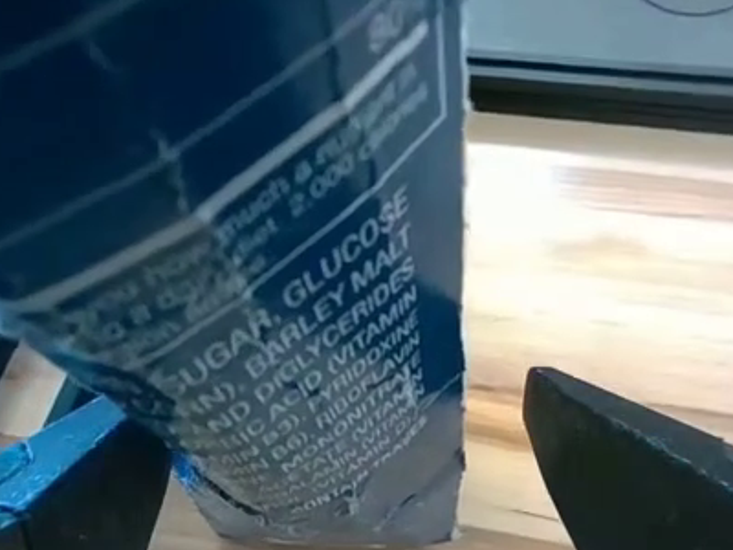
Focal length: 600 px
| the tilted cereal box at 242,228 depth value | 0.056 m |
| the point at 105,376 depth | 0.063 m |
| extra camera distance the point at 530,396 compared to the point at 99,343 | 0.051 m |
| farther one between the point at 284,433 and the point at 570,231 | the point at 570,231 |
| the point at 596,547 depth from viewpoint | 0.089 m |
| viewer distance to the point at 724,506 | 0.067 m |
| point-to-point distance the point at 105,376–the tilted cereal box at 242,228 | 0.024 m |
